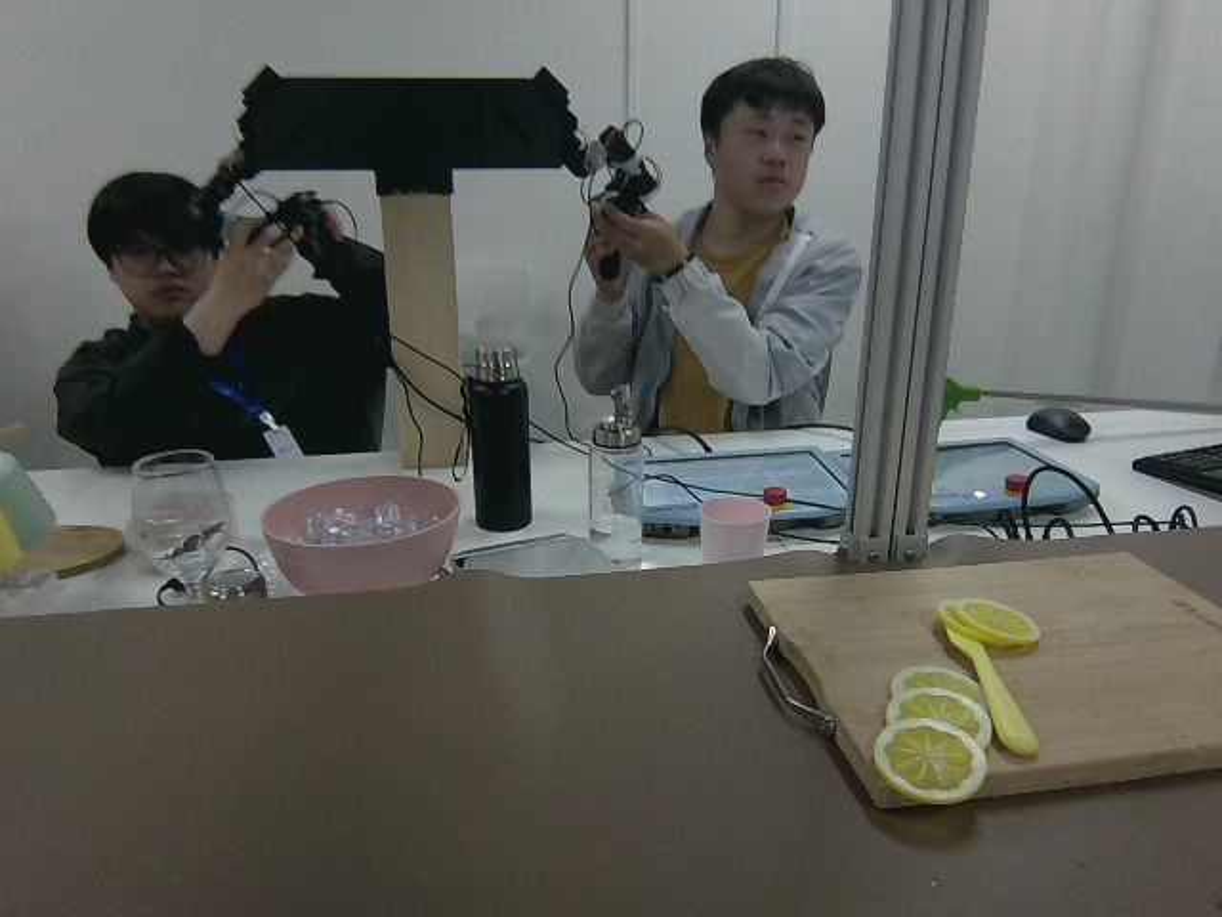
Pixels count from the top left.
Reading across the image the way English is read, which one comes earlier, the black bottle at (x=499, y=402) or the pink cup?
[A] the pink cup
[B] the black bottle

B

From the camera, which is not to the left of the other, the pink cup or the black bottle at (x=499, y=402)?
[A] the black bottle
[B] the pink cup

B

